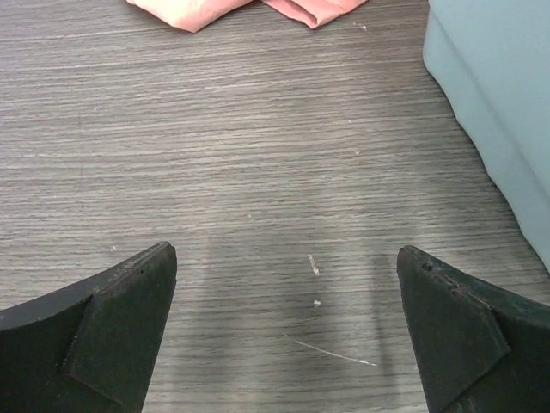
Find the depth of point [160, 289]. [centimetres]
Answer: 13.5 cm
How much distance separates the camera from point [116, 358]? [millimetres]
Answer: 101 mm
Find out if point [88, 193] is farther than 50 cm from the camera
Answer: no
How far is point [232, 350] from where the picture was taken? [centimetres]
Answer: 16.7 cm
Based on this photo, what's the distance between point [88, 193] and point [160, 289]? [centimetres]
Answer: 9.5 cm
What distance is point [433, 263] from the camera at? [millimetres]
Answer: 119 mm
